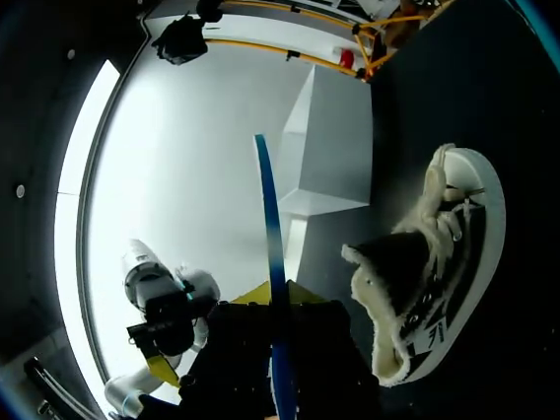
Question: Tell me the distance from the viewpoint to the surface at (308, 182). In m, please. Tell me briefly.
Answer: Estimated at 0.341 m.

Question: Looking at this photo, what's the depth of the surface at (255, 105) (m)? Tell me briefly.
Answer: The surface at (255, 105) sits about 1.579 m away.

Question: The surface at (260, 296) or the surface at (300, 125): which one is nearer the camera? Tell me briefly.
Answer: The surface at (260, 296) is the nearer one.

Question: distance the surface at (363, 333) and the surface at (260, 296)
In m, please. Tell me briefly.
Answer: roughly 0.291 m

Question: Give me the range from the camera to the surface at (425, 68). In m, please. Tell me briefly.
Answer: It's roughly 0.208 m from the lens.

Question: Report the depth value at the surface at (363, 333). In m, please. Tell me briefly.
Answer: The camera is 0.283 m from the surface at (363, 333).

Question: Give the depth of the surface at (147, 224) relative to the camera. In m, please. Tell me briefly.
Answer: Around 1.423 m.

Question: The surface at (147, 224) and the surface at (300, 125): distance (m)? Tell me briefly.
Answer: ~1.419 m

